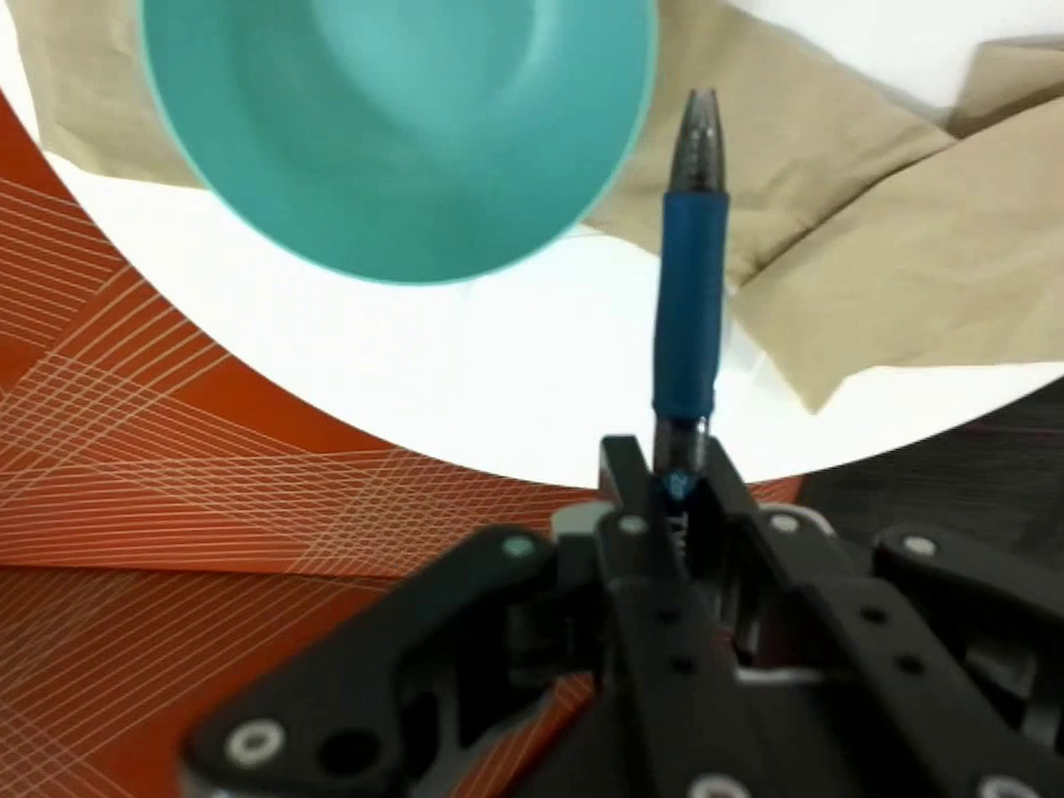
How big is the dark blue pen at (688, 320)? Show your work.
Physical span ≈ 7.4 cm
Opposite edges: (676, 509), (704, 91)
Apparent span = √((704 - 676)² + (509 - 91)²) = 419 px
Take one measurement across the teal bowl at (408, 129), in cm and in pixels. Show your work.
Physical span ≈ 16.0 cm
Opposite edges: (178, 141), (633, 141)
Apparent span = 633 - 178 = 455 px
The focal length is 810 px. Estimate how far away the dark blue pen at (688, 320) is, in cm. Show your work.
Depth = focal length × physical span / apparent span = 810 × 7.4 / 419 = 14.3 cm
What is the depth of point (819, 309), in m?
0.39
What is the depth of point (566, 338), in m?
0.42
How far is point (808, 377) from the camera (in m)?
0.42
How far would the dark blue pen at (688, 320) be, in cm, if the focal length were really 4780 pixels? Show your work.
Depth = focal length × physical span / apparent span = 4780 × 7.4 / 419 = 84.4 cm
